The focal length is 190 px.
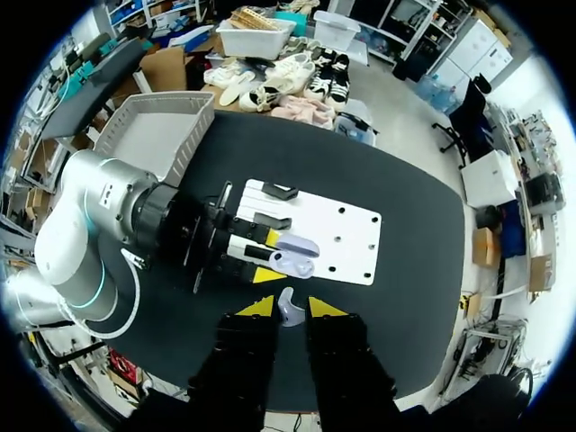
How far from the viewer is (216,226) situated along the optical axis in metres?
0.192

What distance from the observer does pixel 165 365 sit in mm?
273

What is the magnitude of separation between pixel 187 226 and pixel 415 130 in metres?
2.254

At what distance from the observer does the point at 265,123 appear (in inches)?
16.42

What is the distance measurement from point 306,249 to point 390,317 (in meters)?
0.327

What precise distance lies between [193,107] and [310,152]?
334 millimetres

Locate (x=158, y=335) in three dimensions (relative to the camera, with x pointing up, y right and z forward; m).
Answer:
(-0.240, -0.291, 0.288)

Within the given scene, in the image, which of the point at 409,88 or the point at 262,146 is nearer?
the point at 262,146

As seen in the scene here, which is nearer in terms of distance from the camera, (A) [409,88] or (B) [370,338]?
(B) [370,338]

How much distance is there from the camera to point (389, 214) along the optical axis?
0.408 m

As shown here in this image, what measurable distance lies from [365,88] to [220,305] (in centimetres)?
229.9

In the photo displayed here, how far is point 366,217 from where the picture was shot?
0.389 meters

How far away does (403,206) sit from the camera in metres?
0.419

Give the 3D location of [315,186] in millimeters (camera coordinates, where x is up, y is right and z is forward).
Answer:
(83, 50, 396)

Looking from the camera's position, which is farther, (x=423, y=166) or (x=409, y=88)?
(x=409, y=88)

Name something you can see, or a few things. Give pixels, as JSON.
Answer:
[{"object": "small pale earbud", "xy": [288, 313]}]

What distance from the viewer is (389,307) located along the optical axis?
0.364 meters

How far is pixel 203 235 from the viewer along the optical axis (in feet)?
0.619
